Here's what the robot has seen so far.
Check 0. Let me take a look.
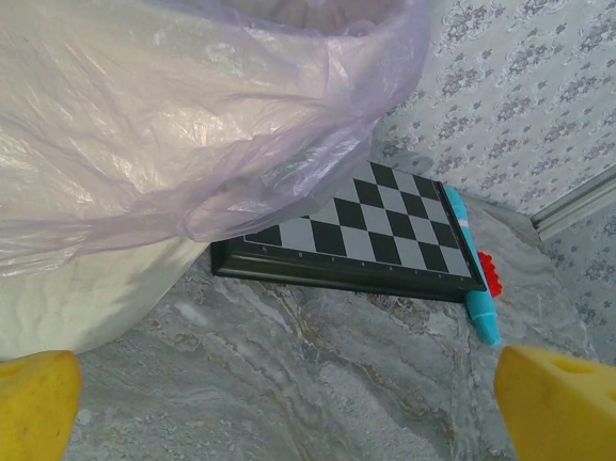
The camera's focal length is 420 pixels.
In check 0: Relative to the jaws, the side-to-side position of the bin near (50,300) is 11 centimetres to the left.
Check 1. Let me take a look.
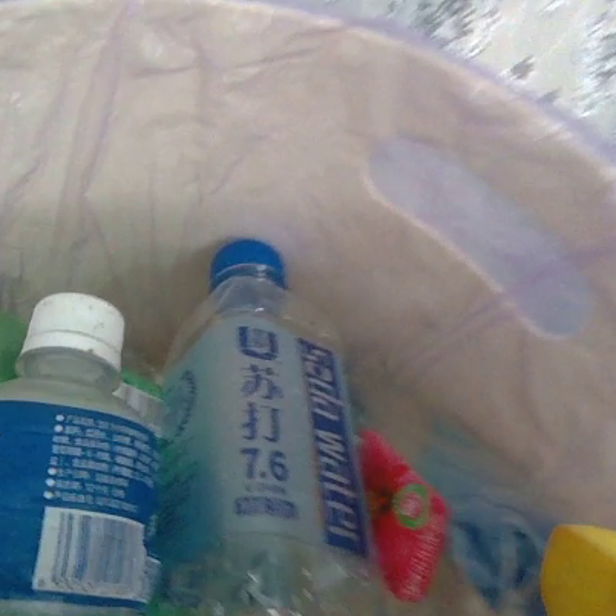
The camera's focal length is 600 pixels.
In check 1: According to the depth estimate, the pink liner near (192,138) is 22 centimetres from the camera.
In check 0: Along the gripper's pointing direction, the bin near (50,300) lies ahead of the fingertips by 9 centimetres.
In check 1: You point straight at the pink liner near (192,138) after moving 2 centimetres to the left and 4 centimetres up.
